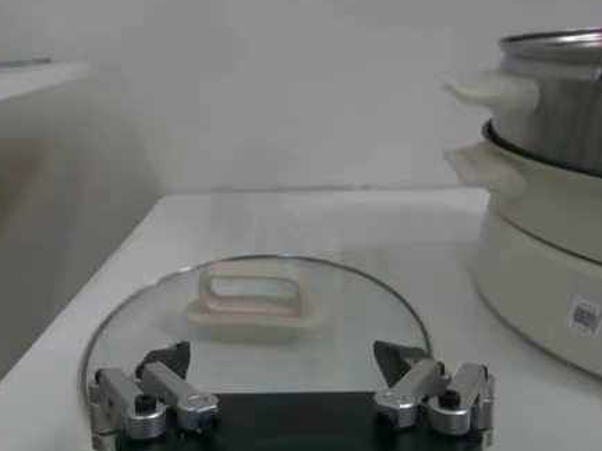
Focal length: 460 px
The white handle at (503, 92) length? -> 6.6 centimetres
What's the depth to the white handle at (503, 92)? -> 31.1 centimetres
